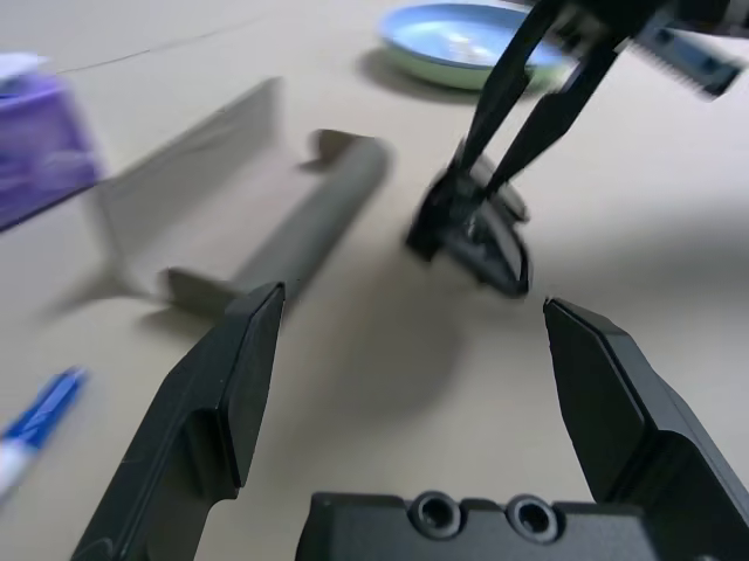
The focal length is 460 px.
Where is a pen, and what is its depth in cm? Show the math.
Pixel: (27, 435)
Opposite edges: (17, 418), (47, 438)
Apparent span = √((47 − 17)² + (438 − 418)²) = 36 px
Physical span ≈ 1.2 cm
Distance from the camera = focal length × physical span ÷ apparent span = 460 × 1.2 ÷ 36 = 15.3 cm
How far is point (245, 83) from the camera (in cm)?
41.4
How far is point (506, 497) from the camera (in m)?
0.161
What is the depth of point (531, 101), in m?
0.410
